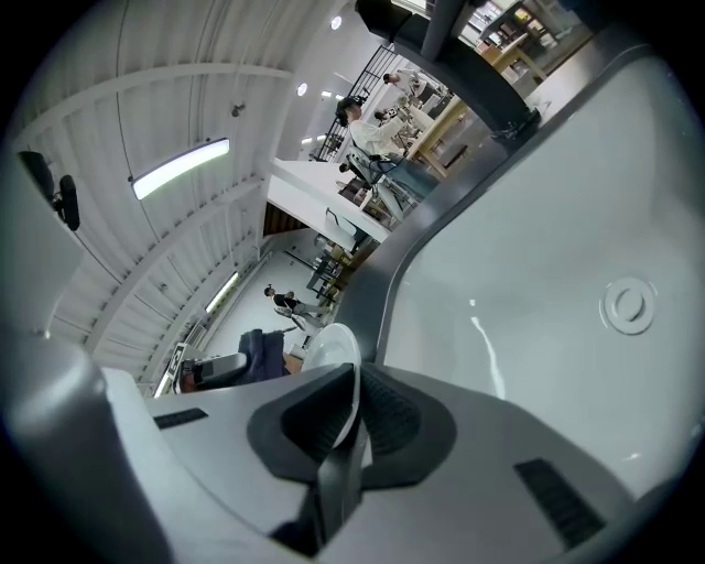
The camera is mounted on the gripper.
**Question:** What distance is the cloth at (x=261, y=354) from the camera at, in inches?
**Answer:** 7.4

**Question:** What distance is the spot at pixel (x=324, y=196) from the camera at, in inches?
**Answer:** 115.2

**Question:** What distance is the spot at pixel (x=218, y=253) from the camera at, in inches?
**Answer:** 124.6

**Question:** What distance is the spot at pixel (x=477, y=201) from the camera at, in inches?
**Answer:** 5.5

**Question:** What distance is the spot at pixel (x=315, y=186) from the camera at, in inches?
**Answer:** 111.5

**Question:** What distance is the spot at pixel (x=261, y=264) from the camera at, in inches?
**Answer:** 183.2

